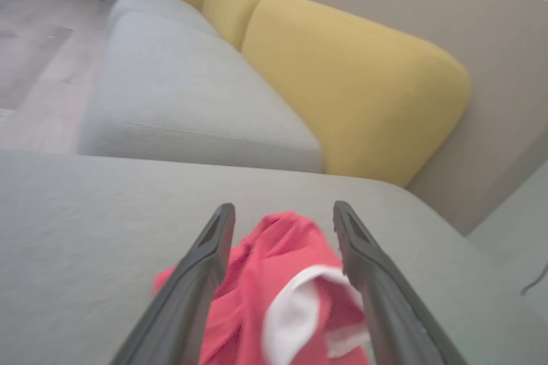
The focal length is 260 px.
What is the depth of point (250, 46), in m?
1.34
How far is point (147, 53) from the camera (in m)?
0.71
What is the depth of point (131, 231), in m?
0.23
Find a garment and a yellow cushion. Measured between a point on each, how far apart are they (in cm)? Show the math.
Garment: at (286, 316), depth: about 13.5 cm
Yellow cushion: at (374, 87), depth: about 66.7 cm
Offset across the image: about 41.0 cm
Depth offset = 66.7 - 13.5 = 53.2 cm
Total distance = sqrt(offset across the image^2 + depth offset^2) = sqrt(41.0^2 + 53.2^2) = 67.2 cm
